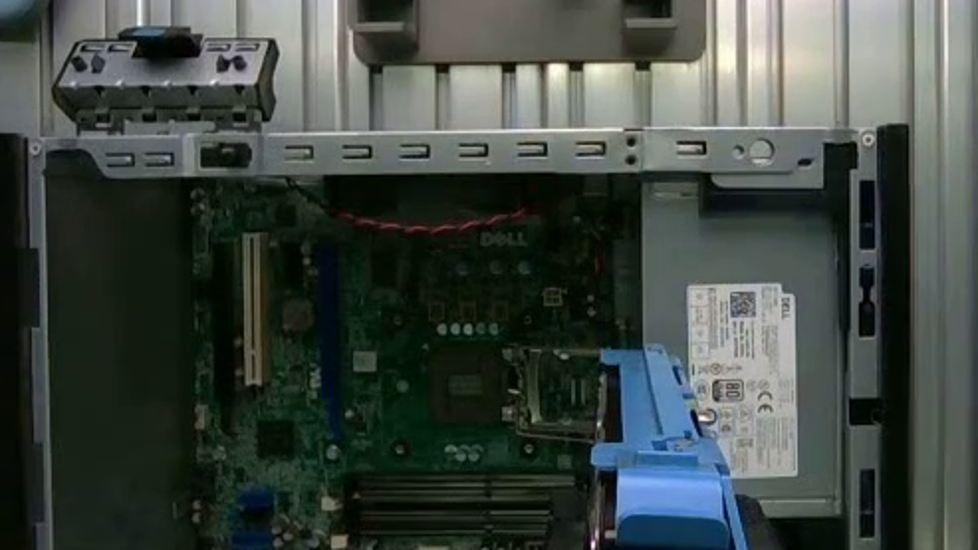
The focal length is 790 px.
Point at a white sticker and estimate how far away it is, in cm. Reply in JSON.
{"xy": [742, 324], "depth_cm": 31.0}
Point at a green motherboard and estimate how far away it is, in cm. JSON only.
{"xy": [397, 386], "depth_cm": 44.8}
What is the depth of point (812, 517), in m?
0.31
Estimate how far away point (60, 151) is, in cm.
30.2
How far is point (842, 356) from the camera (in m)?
0.31
